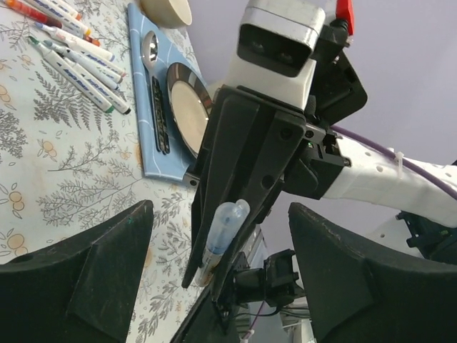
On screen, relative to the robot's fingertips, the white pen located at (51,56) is higher.
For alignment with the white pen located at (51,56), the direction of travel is left.
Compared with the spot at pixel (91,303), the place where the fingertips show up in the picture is higher.
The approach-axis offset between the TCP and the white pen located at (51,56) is 20.0 centimeters.
